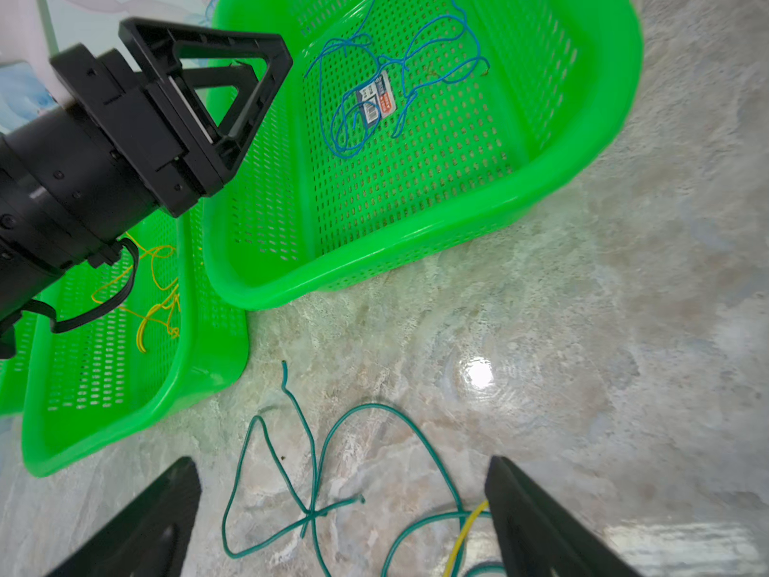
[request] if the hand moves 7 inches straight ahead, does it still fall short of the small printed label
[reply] Yes
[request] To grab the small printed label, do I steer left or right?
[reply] Right
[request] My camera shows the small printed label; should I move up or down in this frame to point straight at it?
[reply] Up
